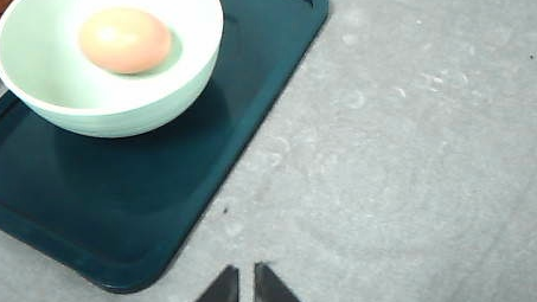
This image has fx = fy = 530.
Which of the two, the bowl at (81, 96) or the egg, is physically smaller? Return JSON.
Answer: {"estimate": "egg"}
On screen, must the egg move down or up to reach the tray at (112, 207)? Return JSON.
Answer: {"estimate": "down"}
With respect to the egg at (122, 39), what is the relative position of the bowl at (81, 96) along the camera's left/right, up/down and forward/back axes? In centimetres, please. Count right and down and forward as positive. Return JSON.
Answer: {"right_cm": -3.0, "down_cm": 3.4, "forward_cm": 1.4}
